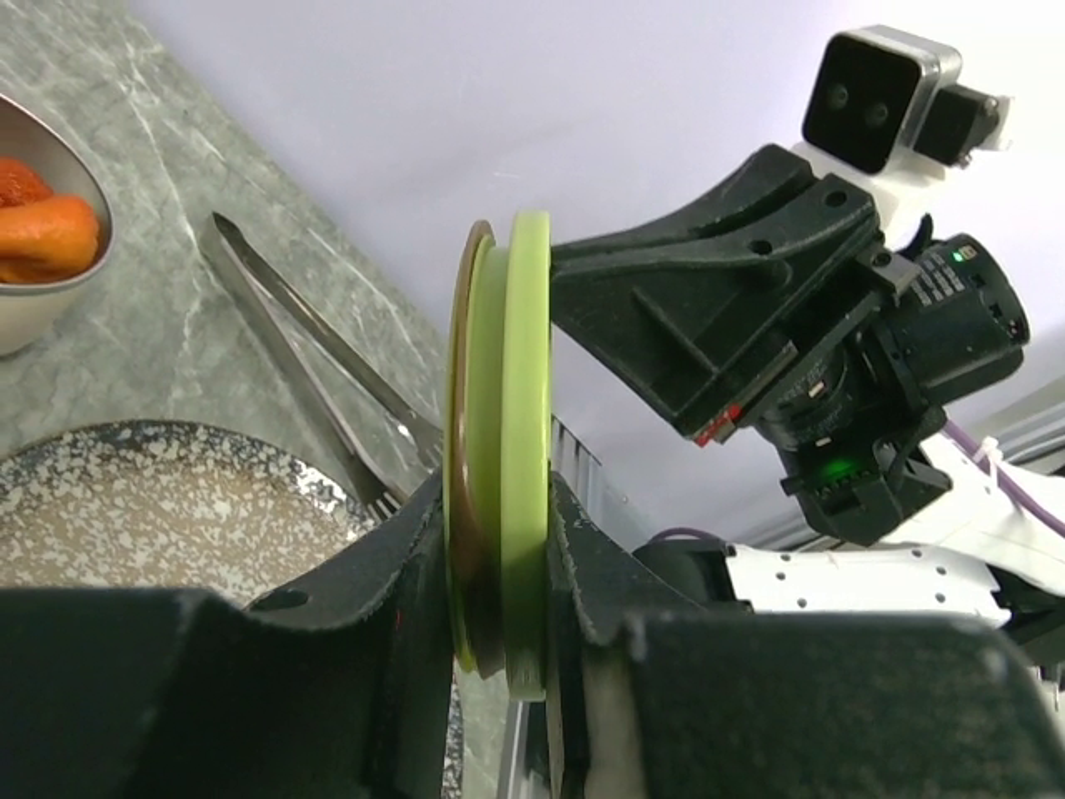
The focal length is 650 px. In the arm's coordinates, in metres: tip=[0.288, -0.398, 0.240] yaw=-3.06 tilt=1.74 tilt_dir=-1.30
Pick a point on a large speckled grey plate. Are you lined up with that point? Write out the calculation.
Large speckled grey plate: at (123, 503)
Going straight down, the gripper lands at: (64, 772)
Offset right in the picture ≈ -0.040 m (measured in the arm's xy plane; from this camera angle, the point appears right of the landing spot)
Offset up in the picture ≈ 0.101 m
Picture right, in the arm's axes = (cos(yaw), sin(yaw)) = (cos(-3.06), sin(-3.06)) = (-0.997, -0.082)
Picture up, in the arm's axes = (-sin(yaw), cos(yaw)) = (0.082, -0.997)
Move = offset right × picture right + offset up × picture up = -0.040 × (-0.997, -0.082) + 0.101 × (0.082, -0.997) = (0.048, -0.097) m
Goal = tip + move = (0.288, -0.398) + (0.048, -0.097) = (0.336, -0.495) m
Length of the move = √(0.048² + (-0.097)²) = 0.108 m
Lined up (within 0.02 m)? 0.108 ≥ 0.02, so no
